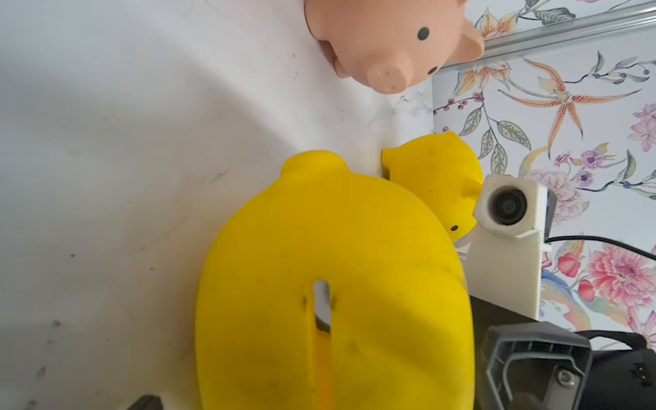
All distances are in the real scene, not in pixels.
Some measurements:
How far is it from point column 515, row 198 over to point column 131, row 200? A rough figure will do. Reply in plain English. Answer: About 18 centimeters.
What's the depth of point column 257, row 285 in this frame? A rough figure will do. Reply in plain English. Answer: Estimated at 10 centimeters.
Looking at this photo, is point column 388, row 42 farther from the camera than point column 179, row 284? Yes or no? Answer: yes
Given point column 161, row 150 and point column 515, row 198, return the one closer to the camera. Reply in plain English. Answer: Point column 161, row 150 is nearer the lens.
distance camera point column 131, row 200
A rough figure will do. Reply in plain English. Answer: Its depth is about 12 centimeters.
